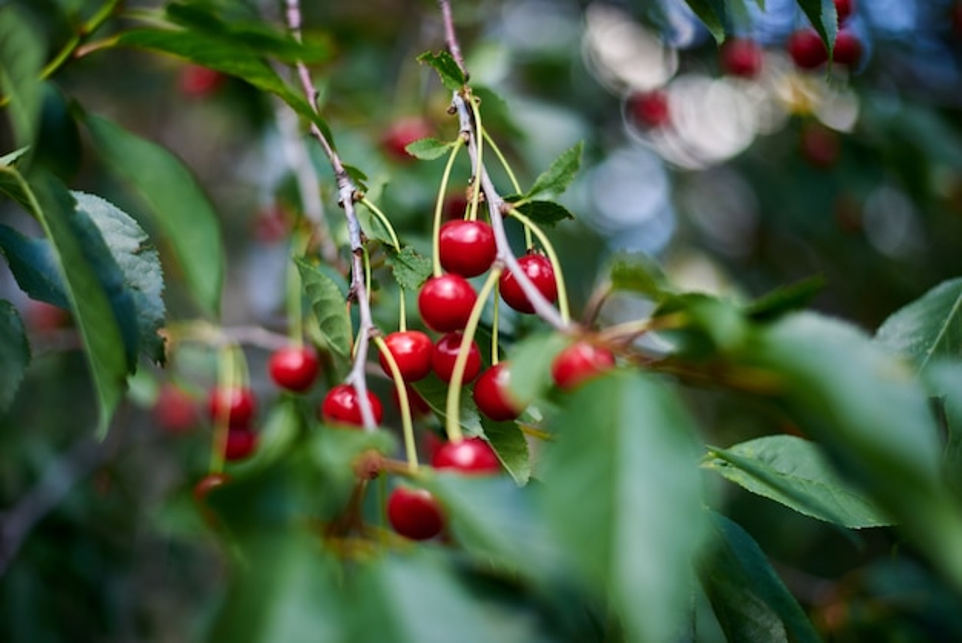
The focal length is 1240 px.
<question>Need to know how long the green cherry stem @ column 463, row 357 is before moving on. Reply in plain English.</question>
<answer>Maybe 0.046 metres.</answer>
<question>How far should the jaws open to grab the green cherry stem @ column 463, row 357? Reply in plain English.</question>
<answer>0.002 metres, roughly.</answer>
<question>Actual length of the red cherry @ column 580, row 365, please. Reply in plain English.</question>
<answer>Best guess, 0.016 metres.</answer>
